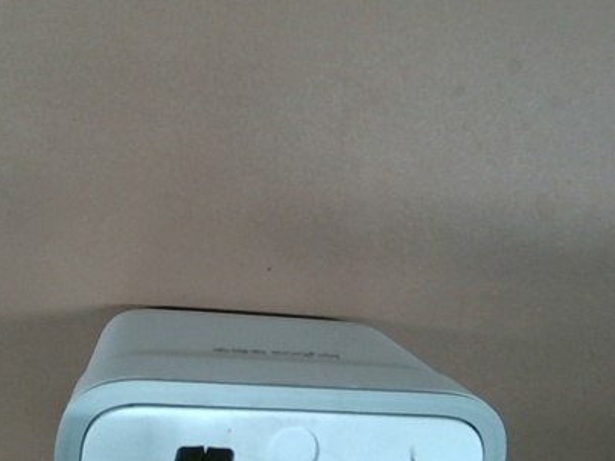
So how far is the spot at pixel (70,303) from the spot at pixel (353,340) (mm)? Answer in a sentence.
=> The spot at pixel (70,303) and the spot at pixel (353,340) sit about 135 mm from each other.
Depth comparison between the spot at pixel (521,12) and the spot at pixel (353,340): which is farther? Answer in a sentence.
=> Depth comparison of the spot at pixel (521,12) and the spot at pixel (353,340): the farther is the spot at pixel (521,12).
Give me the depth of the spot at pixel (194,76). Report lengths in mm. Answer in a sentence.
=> In this image, the depth of the spot at pixel (194,76) is roughly 273 mm.
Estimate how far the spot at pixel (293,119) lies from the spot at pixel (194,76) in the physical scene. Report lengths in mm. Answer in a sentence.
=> The segment joining the spot at pixel (194,76) and the spot at pixel (293,119) has a length of 50 mm.
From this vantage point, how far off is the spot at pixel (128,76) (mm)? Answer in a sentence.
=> The spot at pixel (128,76) lies at roughly 266 mm from the camera.
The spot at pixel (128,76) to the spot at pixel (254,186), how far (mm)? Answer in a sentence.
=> In the real scene, the spot at pixel (128,76) and the spot at pixel (254,186) are separated by 76 mm, point to point.
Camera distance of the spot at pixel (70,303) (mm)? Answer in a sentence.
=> The spot at pixel (70,303) lies at roughly 270 mm from the camera.
